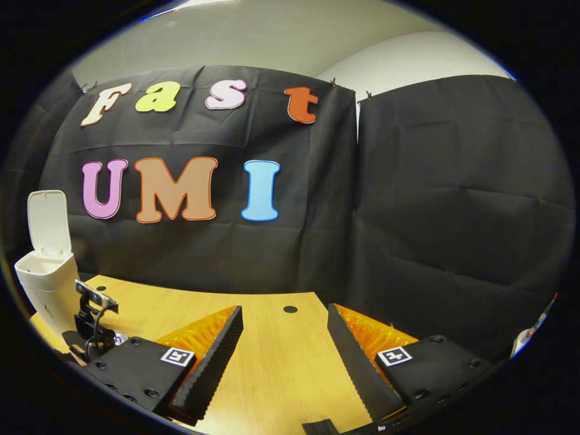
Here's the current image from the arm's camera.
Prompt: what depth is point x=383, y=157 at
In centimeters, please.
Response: 81.9 cm

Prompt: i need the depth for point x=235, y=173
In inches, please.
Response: 31.9 in

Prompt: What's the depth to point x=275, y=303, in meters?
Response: 0.692 m

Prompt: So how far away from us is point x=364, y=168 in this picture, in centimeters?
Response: 92.4 cm

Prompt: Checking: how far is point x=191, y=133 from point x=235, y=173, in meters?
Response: 0.307 m

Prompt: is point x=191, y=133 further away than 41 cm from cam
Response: Yes

